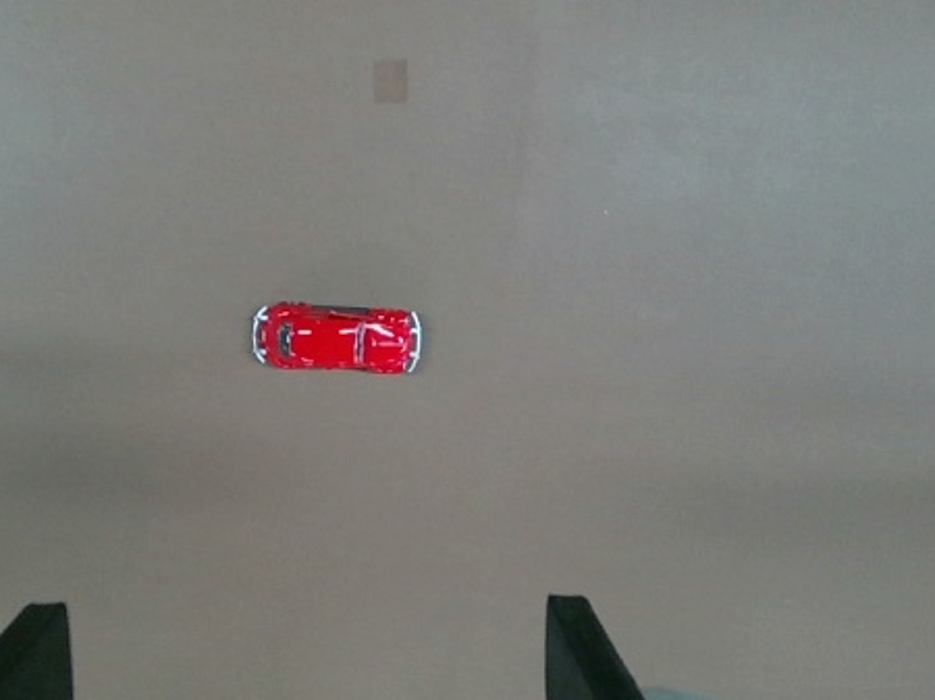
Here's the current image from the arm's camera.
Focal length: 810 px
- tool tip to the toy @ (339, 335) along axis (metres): 0.391
